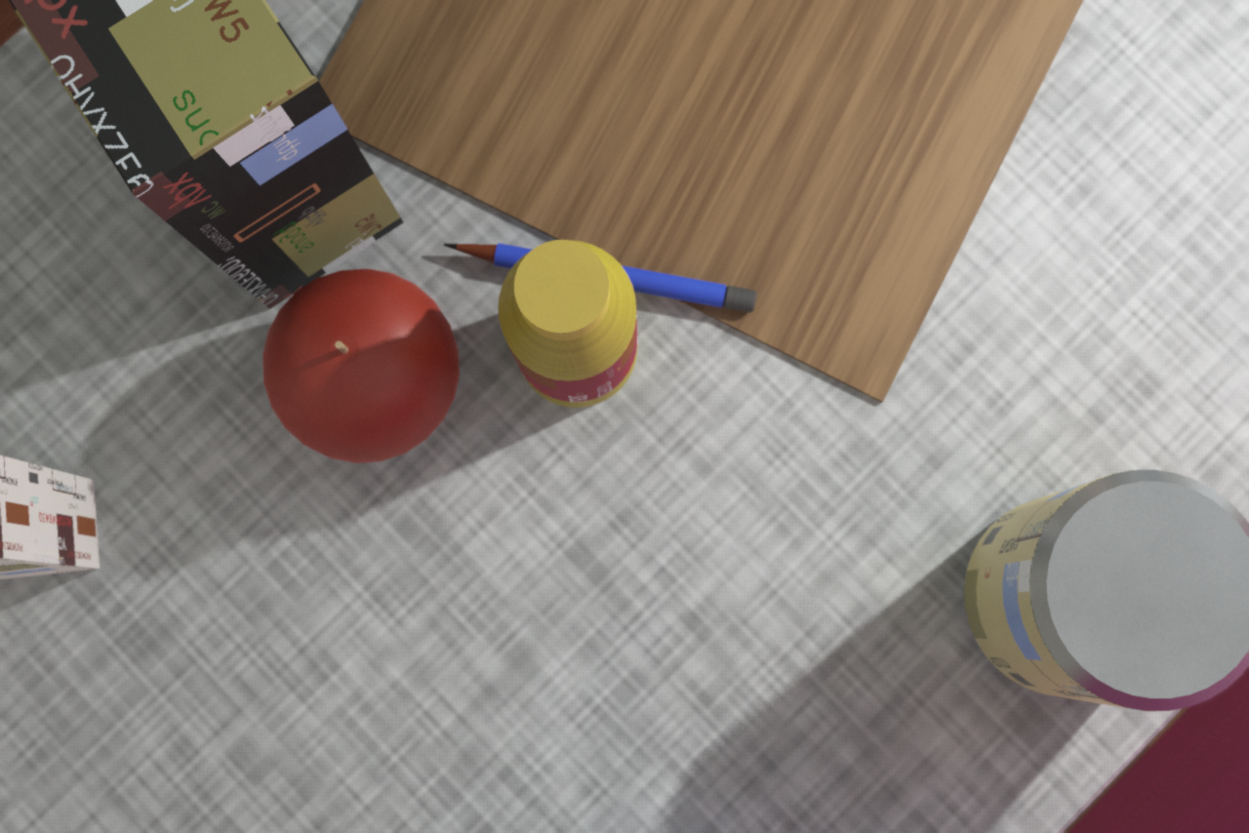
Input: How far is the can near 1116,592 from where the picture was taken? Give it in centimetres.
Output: about 47.6 cm
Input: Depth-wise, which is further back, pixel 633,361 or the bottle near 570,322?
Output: pixel 633,361
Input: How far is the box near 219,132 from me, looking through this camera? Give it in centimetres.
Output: about 44.4 cm
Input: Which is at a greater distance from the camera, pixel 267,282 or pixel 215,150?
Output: pixel 267,282
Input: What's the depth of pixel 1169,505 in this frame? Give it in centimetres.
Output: about 47.9 cm
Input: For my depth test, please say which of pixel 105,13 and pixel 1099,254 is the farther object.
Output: pixel 1099,254
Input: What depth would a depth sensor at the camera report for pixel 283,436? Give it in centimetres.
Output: about 59.7 cm
